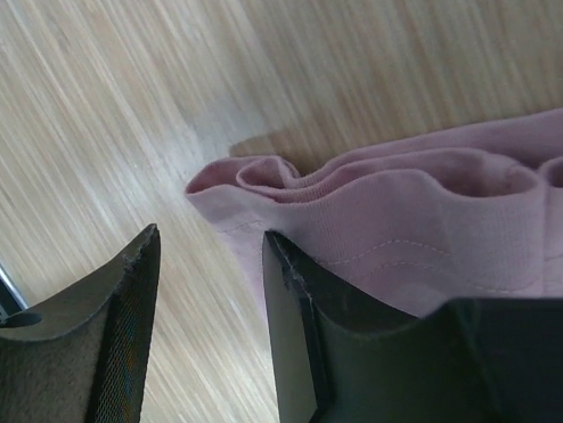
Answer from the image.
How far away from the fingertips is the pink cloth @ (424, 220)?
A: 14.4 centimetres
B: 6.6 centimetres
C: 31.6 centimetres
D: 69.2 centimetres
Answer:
B
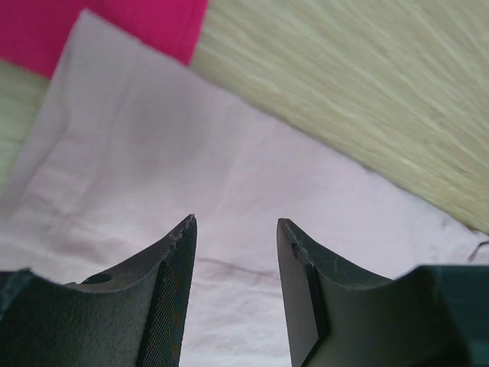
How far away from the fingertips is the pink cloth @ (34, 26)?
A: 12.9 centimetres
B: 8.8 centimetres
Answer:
A
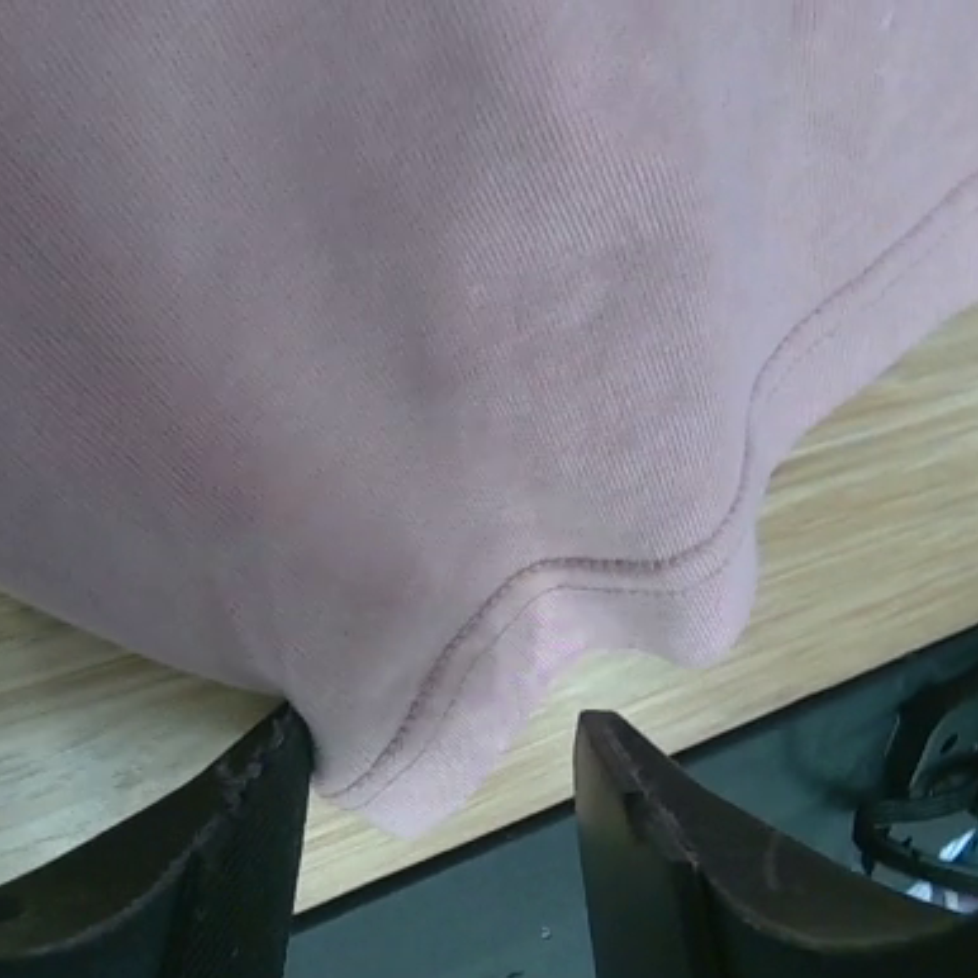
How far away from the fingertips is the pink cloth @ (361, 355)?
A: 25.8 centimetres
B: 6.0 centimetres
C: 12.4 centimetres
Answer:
B
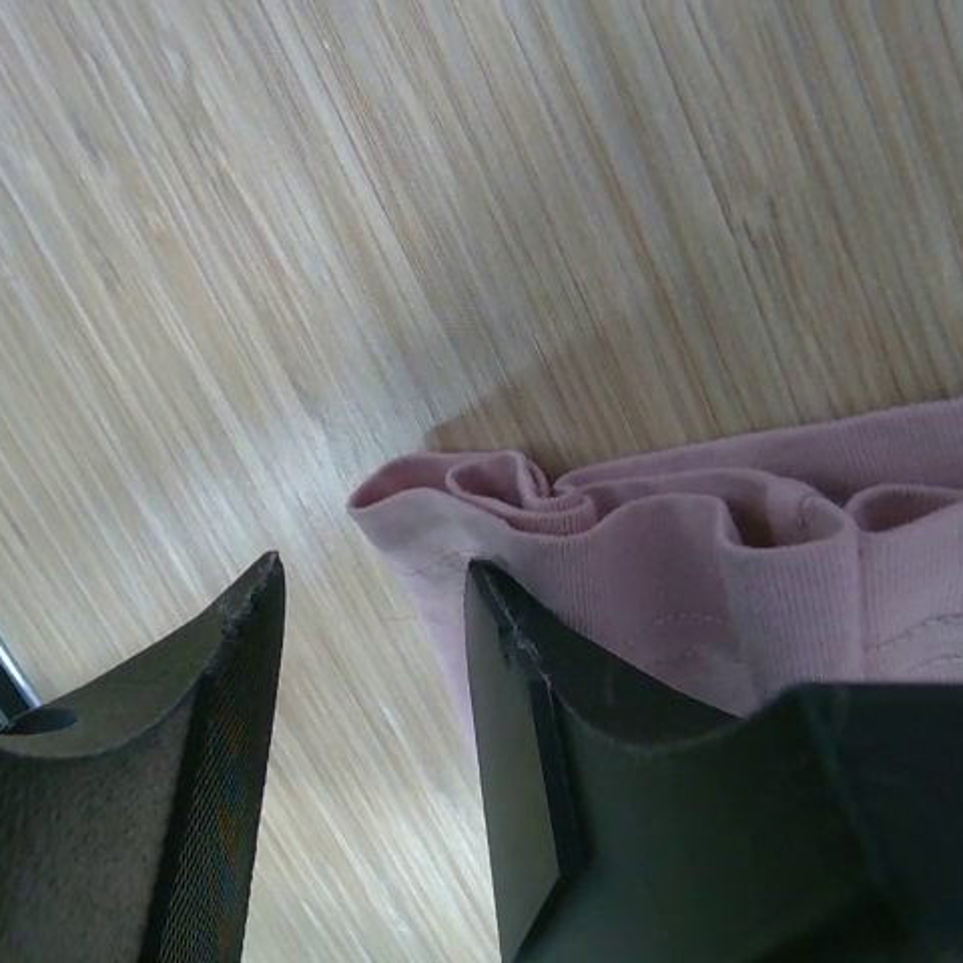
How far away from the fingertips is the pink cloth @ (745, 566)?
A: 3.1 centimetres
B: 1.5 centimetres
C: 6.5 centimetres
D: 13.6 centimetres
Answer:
C
